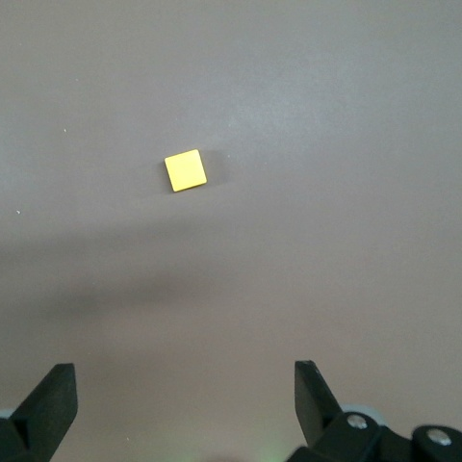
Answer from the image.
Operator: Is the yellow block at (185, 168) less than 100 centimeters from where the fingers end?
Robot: Yes.
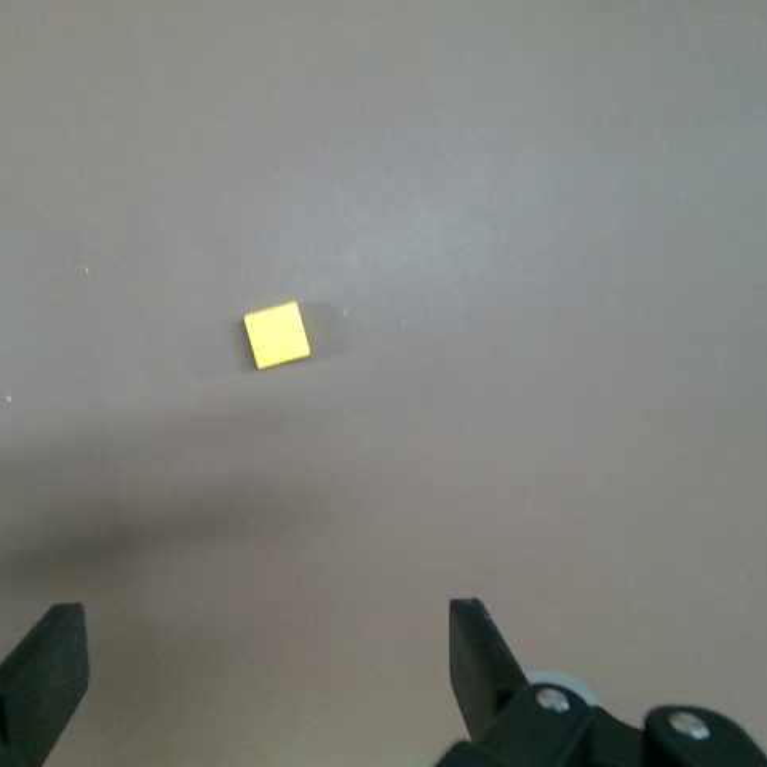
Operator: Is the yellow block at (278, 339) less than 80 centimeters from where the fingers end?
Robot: Yes.
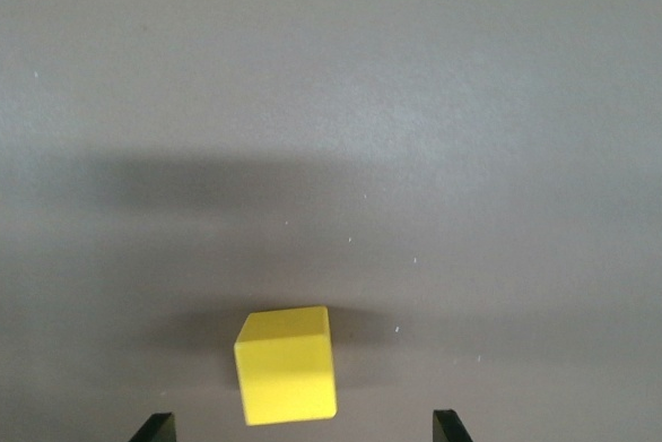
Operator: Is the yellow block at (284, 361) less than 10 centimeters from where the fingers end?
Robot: Yes.
